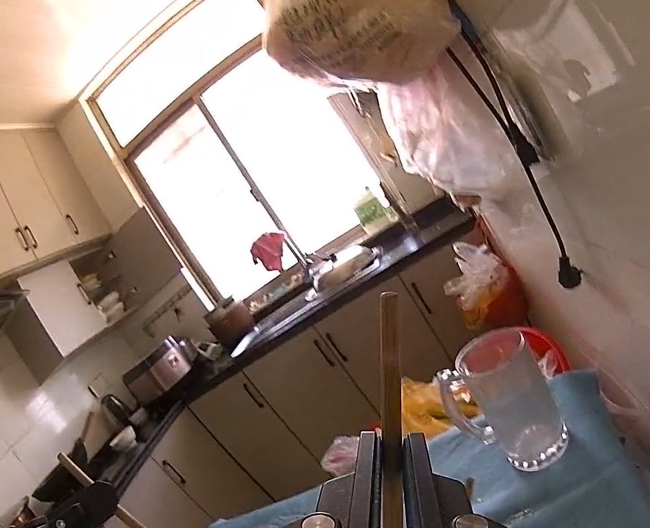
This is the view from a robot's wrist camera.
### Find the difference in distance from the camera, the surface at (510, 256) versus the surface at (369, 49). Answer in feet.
2.1 ft

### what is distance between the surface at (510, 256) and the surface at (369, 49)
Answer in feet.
2.7 ft

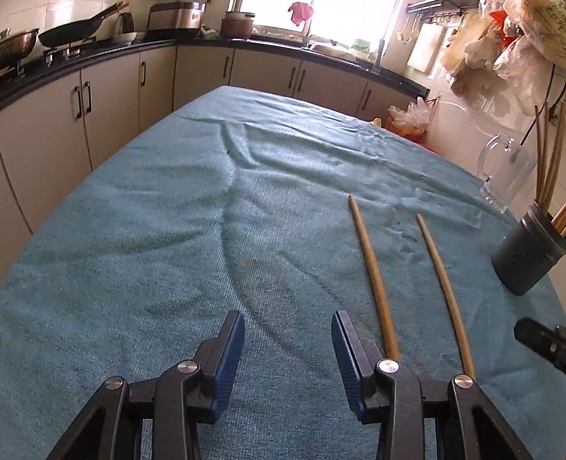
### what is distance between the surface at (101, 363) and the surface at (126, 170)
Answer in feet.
0.6 ft

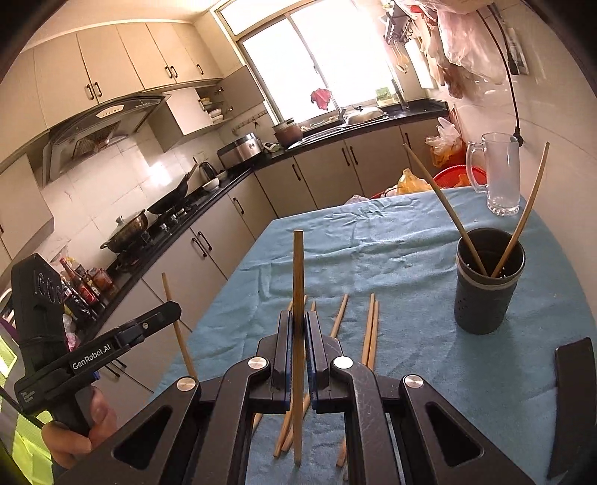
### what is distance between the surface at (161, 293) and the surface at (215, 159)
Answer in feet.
5.1 ft

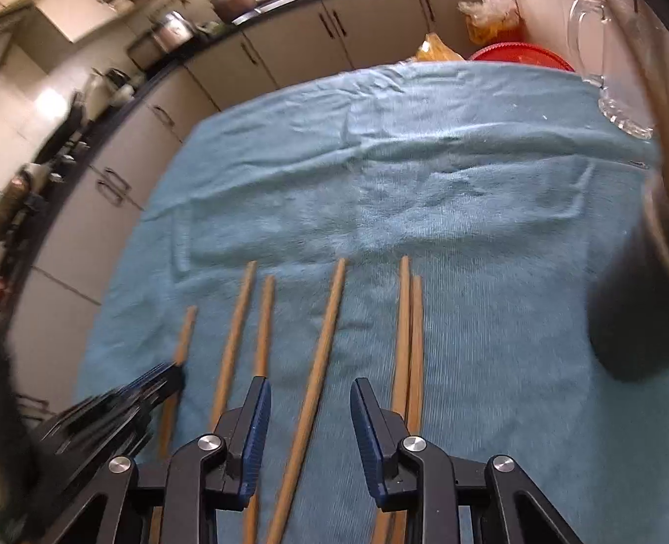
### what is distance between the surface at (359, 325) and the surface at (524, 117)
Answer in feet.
0.8 ft

